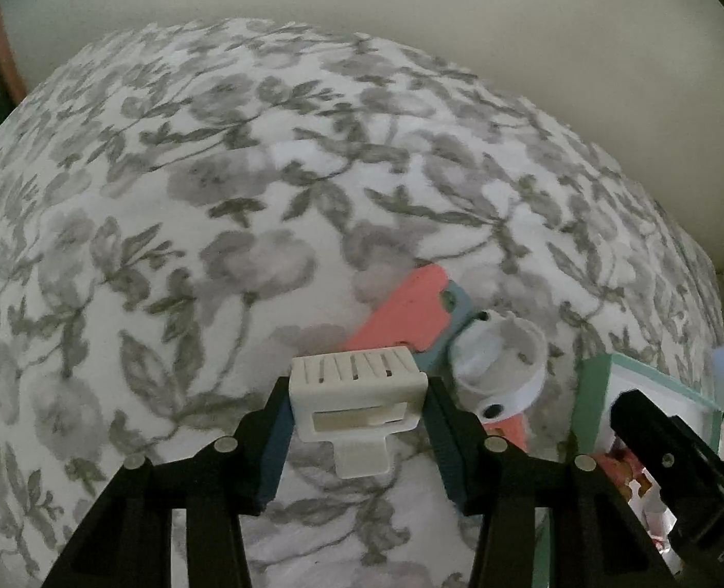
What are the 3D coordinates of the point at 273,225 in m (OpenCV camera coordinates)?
(-0.053, -0.042, 0.183)

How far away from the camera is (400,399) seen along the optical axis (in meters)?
0.110

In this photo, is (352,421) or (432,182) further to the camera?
(432,182)

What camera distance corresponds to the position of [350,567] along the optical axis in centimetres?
12.1

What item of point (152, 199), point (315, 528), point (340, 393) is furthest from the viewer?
point (152, 199)

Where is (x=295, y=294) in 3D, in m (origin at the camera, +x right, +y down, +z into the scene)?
(-0.036, 0.000, 0.170)

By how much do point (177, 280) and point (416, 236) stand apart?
14.6cm

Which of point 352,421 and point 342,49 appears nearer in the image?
point 352,421

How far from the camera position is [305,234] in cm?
18.4

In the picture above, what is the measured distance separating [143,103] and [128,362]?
25.5cm

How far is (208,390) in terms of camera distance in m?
0.144

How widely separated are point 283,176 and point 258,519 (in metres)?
0.204

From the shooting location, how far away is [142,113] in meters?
0.209

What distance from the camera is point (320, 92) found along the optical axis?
23.7 cm

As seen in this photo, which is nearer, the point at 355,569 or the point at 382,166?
the point at 355,569

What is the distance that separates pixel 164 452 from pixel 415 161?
24.6cm

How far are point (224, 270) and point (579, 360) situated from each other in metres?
0.240

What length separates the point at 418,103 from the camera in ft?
0.814

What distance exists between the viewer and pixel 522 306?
0.188 meters

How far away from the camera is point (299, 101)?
0.229m

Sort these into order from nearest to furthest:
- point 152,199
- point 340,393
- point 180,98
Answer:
point 340,393 < point 152,199 < point 180,98

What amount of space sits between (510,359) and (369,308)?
0.092 m

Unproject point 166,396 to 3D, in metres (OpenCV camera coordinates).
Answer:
(-0.104, 0.054, 0.139)
